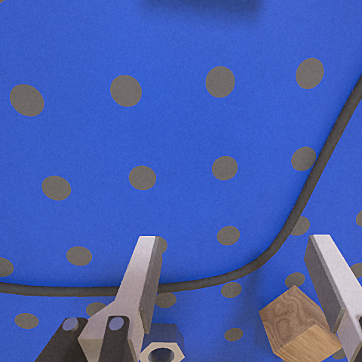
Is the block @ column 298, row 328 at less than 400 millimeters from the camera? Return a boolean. True
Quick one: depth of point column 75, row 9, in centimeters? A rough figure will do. 14 centimeters.
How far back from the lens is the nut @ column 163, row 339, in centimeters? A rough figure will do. 21 centimeters.
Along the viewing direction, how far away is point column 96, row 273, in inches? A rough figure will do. 8 inches.
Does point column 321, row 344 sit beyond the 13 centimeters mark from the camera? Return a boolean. True
